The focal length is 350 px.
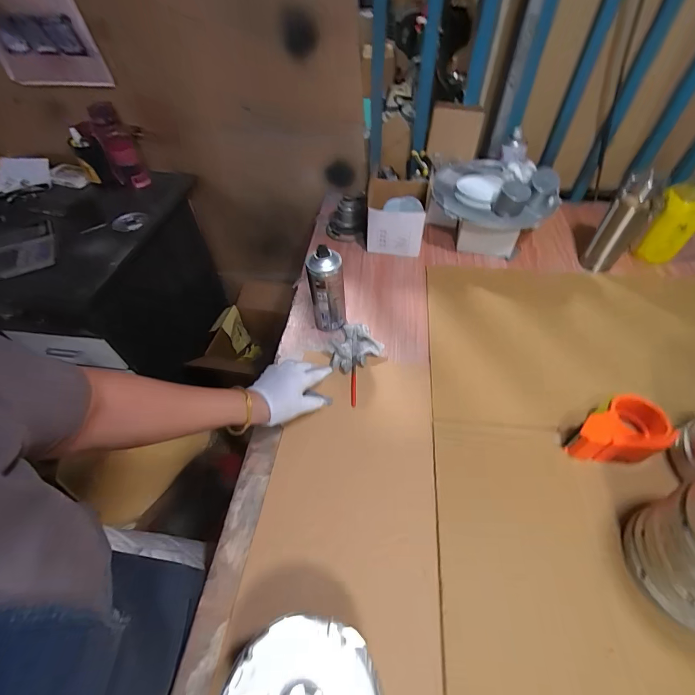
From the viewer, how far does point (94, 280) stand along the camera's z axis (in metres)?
0.83

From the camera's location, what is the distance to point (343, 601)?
43.7 centimetres

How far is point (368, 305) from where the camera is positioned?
75.0 cm

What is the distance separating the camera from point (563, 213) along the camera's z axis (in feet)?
3.17

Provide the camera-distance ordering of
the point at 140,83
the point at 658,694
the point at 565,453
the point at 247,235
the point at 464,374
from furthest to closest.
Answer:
the point at 247,235 > the point at 140,83 > the point at 464,374 > the point at 565,453 > the point at 658,694

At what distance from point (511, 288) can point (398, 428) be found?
405mm

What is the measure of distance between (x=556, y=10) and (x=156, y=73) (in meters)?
0.85

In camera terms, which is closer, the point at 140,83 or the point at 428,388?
the point at 428,388

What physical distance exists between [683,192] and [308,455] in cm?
92.7

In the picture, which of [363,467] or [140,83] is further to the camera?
[140,83]

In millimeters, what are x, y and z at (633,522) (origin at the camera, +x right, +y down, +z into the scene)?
(379, 232, 453)

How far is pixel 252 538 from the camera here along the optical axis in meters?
0.48

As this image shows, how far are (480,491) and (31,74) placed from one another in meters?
1.36

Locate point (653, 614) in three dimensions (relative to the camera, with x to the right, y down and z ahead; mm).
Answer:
(362, 315, 402)

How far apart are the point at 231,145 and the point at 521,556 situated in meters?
1.10

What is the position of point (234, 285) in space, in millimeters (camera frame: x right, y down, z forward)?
(-427, -236, 1350)

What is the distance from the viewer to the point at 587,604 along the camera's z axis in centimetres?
41.5

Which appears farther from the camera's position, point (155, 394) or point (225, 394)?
point (225, 394)

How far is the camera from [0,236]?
0.82 metres

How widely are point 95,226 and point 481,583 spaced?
3.621 feet

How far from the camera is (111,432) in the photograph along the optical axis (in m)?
0.38

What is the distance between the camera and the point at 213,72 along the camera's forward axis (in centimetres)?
81.0

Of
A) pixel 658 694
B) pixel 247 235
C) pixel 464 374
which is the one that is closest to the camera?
pixel 658 694
